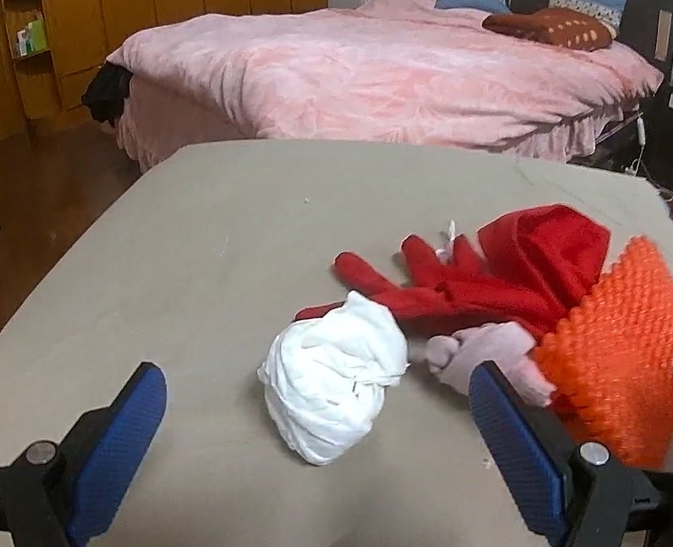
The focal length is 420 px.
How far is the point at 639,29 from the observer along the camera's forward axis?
136.9 cm

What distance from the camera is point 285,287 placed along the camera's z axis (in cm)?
26.9

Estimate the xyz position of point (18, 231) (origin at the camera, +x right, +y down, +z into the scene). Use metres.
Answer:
(-1.282, -0.158, 1.338)

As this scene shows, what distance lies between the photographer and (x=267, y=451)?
0.18 meters

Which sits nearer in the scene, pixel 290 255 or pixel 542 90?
pixel 290 255

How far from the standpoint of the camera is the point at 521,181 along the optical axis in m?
0.38

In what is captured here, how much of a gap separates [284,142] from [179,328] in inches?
11.33

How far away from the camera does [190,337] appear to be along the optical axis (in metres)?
0.24

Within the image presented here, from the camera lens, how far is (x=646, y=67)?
1342mm

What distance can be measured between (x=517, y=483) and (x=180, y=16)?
3.24m

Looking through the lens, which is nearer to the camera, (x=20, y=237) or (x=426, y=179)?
(x=426, y=179)

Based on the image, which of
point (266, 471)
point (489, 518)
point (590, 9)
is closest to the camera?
point (489, 518)

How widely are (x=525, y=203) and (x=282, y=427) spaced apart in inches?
11.43

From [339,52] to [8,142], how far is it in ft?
10.10

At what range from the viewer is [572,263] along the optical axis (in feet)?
0.78

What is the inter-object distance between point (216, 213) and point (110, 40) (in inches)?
110.42

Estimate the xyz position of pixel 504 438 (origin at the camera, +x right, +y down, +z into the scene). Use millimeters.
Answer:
(40, 39, 88)

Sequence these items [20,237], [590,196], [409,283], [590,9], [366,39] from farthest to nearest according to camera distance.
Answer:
[590,9], [20,237], [366,39], [590,196], [409,283]

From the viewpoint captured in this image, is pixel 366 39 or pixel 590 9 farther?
pixel 590 9

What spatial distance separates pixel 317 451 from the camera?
168 mm

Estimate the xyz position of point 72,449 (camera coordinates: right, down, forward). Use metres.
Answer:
(-0.054, 0.037, 0.069)

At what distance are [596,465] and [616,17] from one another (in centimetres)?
220.4

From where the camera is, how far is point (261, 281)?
0.28 m
